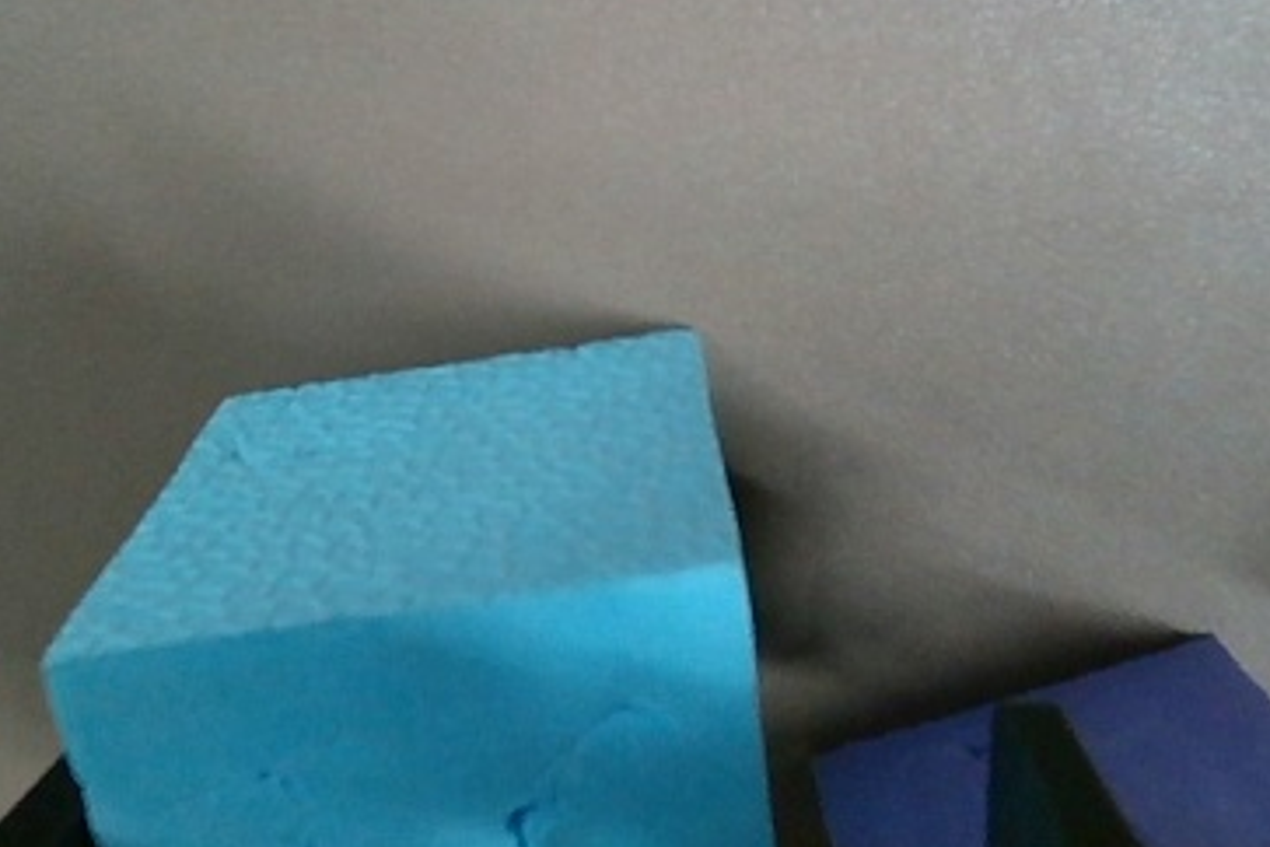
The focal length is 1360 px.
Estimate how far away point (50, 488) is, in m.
0.167
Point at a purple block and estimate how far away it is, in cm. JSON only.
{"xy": [1208, 768], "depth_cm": 16.0}
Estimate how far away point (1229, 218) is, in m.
0.167
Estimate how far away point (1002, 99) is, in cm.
16.1
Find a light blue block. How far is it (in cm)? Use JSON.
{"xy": [400, 687], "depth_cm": 11.2}
